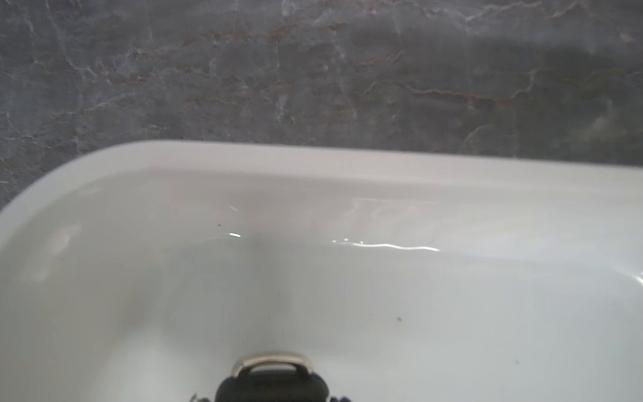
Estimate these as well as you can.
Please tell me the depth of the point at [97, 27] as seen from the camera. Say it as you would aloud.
five inches

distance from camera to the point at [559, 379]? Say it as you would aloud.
five inches

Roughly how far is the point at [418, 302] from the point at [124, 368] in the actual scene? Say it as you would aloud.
five inches

